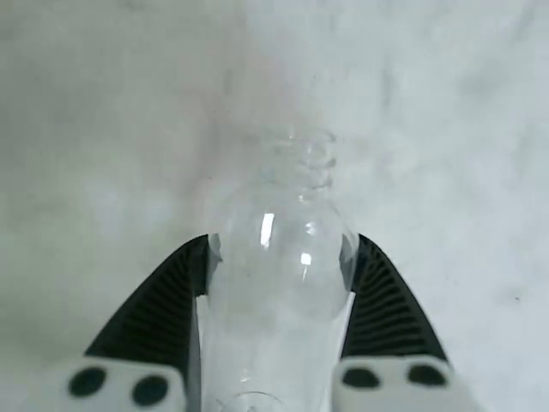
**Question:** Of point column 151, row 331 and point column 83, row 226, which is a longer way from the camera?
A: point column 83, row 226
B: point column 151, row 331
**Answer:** A: point column 83, row 226

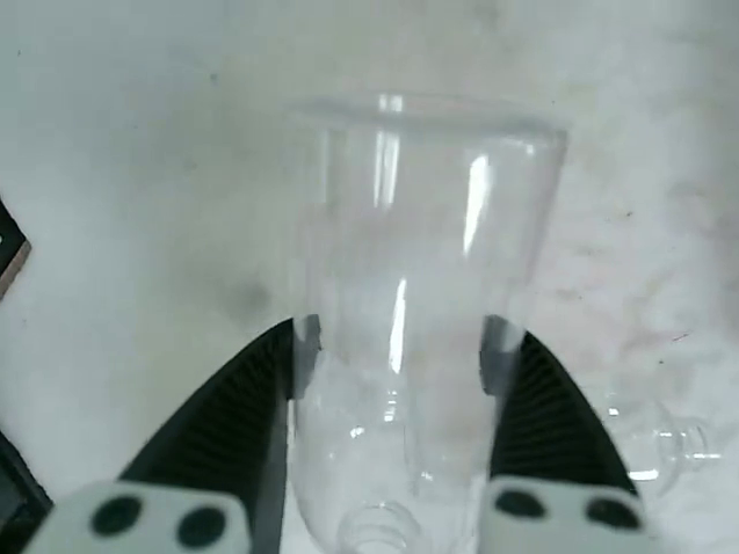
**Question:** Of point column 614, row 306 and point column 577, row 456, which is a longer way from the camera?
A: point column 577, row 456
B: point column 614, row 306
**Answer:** B: point column 614, row 306

